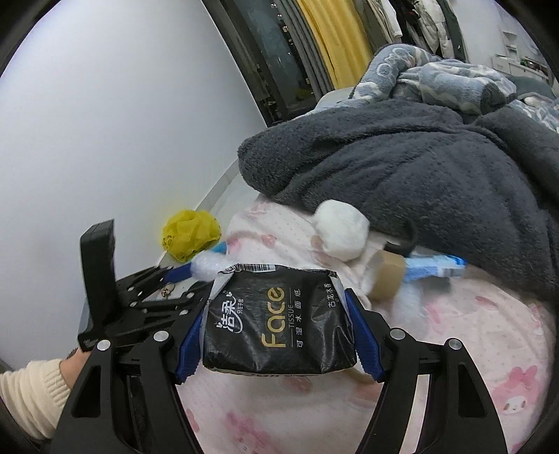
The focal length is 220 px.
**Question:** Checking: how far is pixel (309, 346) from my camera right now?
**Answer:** Roughly 8.6 cm from the viewpoint.

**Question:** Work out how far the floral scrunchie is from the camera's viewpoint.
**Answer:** I can't spot any floral scrunchie.

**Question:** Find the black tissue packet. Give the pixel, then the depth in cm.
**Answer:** (280, 318), 9.2 cm

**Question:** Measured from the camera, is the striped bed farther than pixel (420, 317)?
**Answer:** I can't answer that: there isn't a striped bed in the photo.

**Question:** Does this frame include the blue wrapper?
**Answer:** Yes

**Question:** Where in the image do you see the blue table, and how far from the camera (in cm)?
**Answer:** I don't see the blue table anywhere in the frame.

